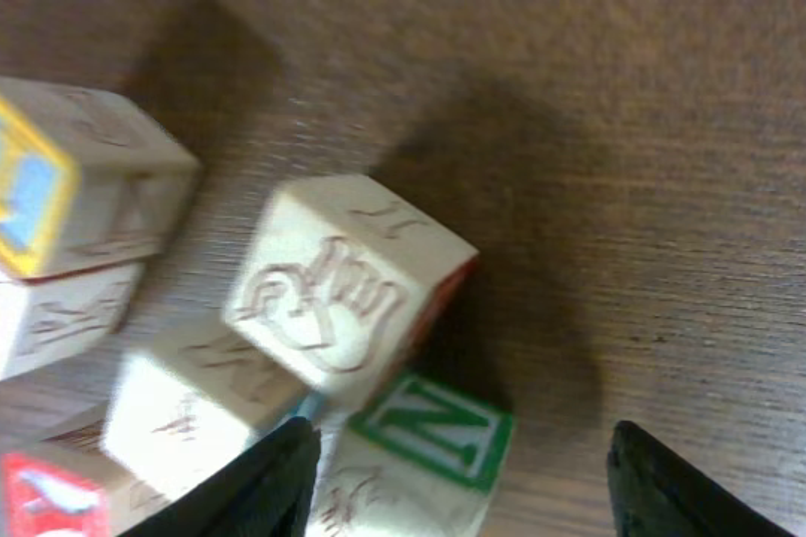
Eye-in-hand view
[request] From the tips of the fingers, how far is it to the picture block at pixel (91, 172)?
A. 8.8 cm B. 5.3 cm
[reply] A
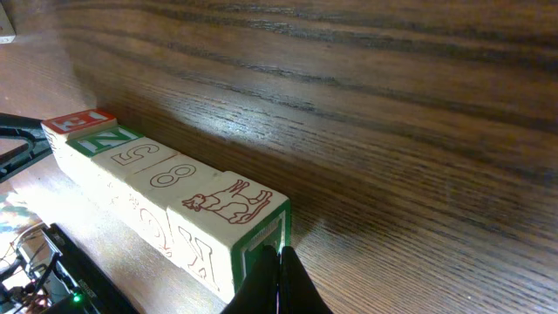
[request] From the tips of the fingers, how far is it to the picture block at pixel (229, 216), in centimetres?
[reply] 2.2 cm
